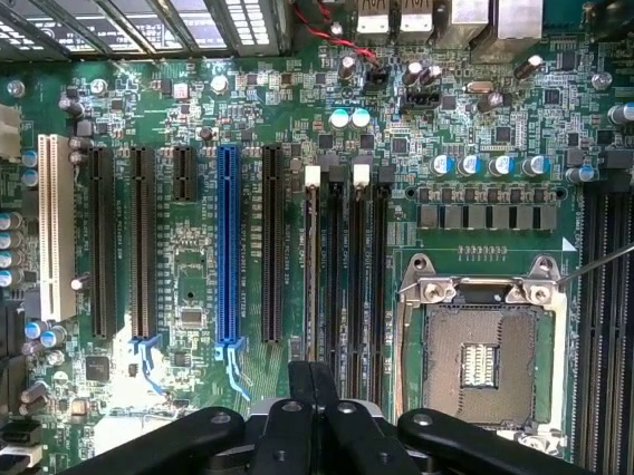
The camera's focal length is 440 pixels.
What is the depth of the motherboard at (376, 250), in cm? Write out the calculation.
Actual size ≈ 26.7 cm
Edge pixels: (4, 261), (580, 245)
Size in the image = sqrt((580 - 4)^2 + (261 - 245)^2) = 576 px
Depth = focal length * actual size / size in the image = 440 * 26.7 / 576 = 20.4 cm
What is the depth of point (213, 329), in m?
0.211
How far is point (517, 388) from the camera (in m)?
0.200
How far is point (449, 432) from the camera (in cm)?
9.9
